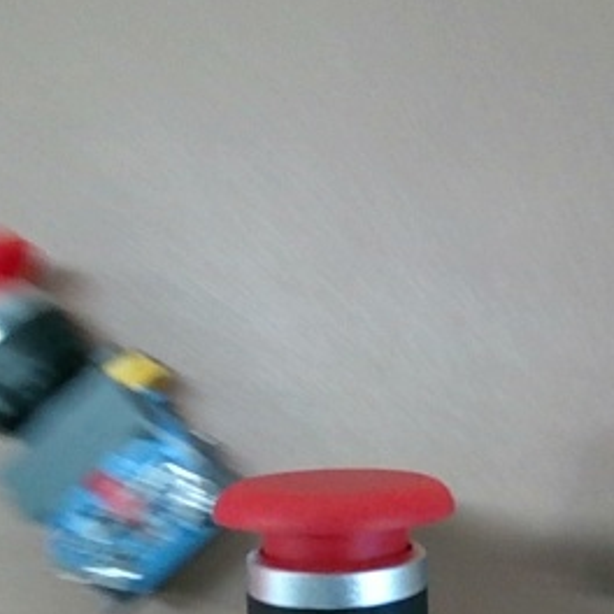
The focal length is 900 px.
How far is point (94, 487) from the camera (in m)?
0.179
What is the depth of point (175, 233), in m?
0.207
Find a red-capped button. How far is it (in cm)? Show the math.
Position in the image: (336, 519)
Edges: (217, 522), (433, 522)
Size in pixels = 433 - 217 = 216 px
Physical size ≈ 3.3 cm
Depth = focal length · physical size / size in pixels = 900 · 3.3 / 216 = 13.8 cm
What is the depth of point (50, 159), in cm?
20.7
